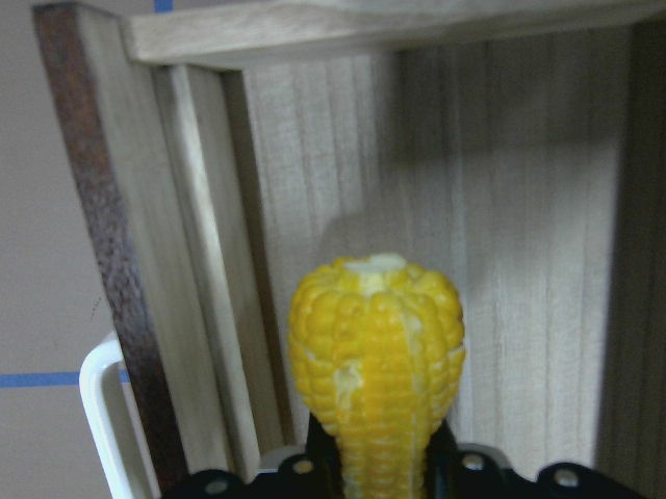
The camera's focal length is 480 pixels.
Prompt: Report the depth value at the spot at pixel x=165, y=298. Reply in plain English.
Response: About 11.8 cm.

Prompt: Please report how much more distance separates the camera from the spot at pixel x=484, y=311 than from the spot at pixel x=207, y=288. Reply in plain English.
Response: Close to 4.4 cm.

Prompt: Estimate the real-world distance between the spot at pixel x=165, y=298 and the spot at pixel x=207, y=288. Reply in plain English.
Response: It's about 2.5 cm.

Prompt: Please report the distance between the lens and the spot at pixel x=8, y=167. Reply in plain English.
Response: 28.8 cm from the camera.

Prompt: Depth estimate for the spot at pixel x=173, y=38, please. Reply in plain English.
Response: I'd say 11.0 cm.

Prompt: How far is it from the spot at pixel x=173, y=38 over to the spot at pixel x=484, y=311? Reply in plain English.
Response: My estimate is 14.1 cm.

